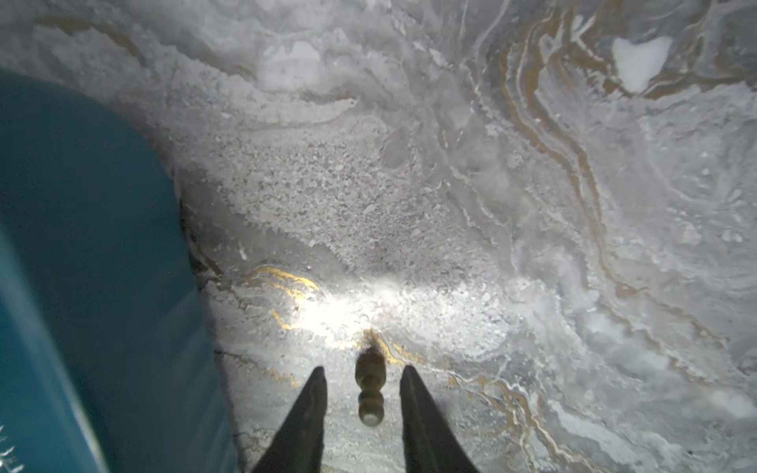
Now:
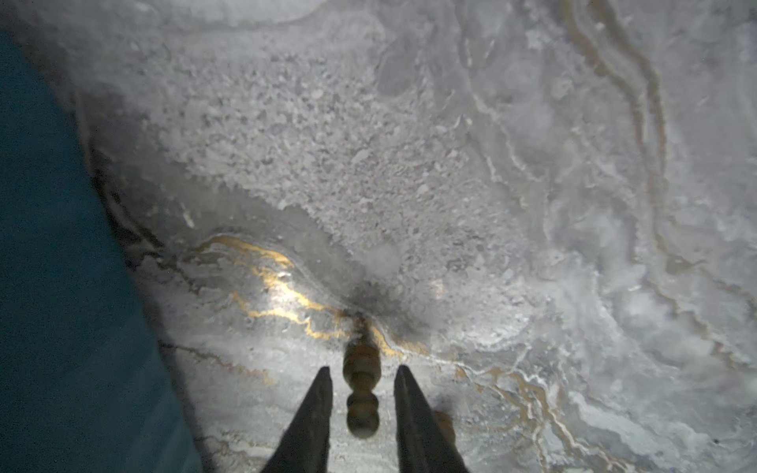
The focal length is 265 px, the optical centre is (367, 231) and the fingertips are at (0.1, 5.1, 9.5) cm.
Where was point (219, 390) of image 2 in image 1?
[254, 391]
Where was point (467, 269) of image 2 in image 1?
[452, 292]
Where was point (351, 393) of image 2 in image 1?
[362, 391]
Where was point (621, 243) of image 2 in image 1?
[575, 272]
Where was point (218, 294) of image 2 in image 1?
[260, 311]
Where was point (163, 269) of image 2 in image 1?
[221, 291]
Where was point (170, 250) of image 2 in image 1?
[227, 276]
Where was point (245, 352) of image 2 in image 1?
[277, 358]
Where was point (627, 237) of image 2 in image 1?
[580, 268]
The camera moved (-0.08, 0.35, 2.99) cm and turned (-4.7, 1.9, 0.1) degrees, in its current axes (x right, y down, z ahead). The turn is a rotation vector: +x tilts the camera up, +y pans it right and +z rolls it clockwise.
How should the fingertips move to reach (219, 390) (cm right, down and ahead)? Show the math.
Same point in image 1: (254, 391)
Lens distortion: small
With the camera's turn undone = (254, 391) rotated by (4.7, -1.9, -0.1) degrees = (249, 365)
Parallax in x = 249 - 219 = 30 px
Pixels from centre = 249 - 367 = -118 px
Depth = (focal length * move right - pixels from centre * move ahead) / parallax = (265 * (-0.08) - (-118) * 2.99) / 30 = (-21.2 - (-352.82)) / 30 = 331.62 / 30 = 11.1 cm
Right of the camera ~ -6.2 cm
Down from the camera ~ 6.2 cm
Offset = (right, down, depth) - fingertips = (-6.2, 6.2, 11.1) - (0.1, 5.1, 9.5) = (-6.3, 1.1, 1.6) cm
Between the fingers? no
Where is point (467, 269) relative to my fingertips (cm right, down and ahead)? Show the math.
Same point in image 1: (452, 292)
Lens distortion: small
With the camera's turn undone = (452, 292) rotated by (4.7, -1.9, -0.1) degrees = (441, 269)
Parallax in x = 441 - 467 = -26 px
Pixels from centre = 441 - 367 = 74 px
Depth = (focal length * move right - pixels from centre * move ahead) / parallax = (265 * (-0.08) - 74 * 2.99) / (-26) = (-21.2 - 221.26) / (-26) = -242.46 / (-26) = 9.3 cm
Right of the camera = (x - centre x) * depth / focal length = (467 - 367) * 9.3 / 265 = 3.5 cm
Down from the camera = (y - centre y) * depth / focal length = (269 - 231) * 9.3 / 265 = 1.3 cm
Offset = (right, down, depth) - fingertips = (3.5, 1.3, 9.3) - (0.1, 5.1, 9.5) = (3.4, -3.8, -0.2) cm
Between the fingers? no
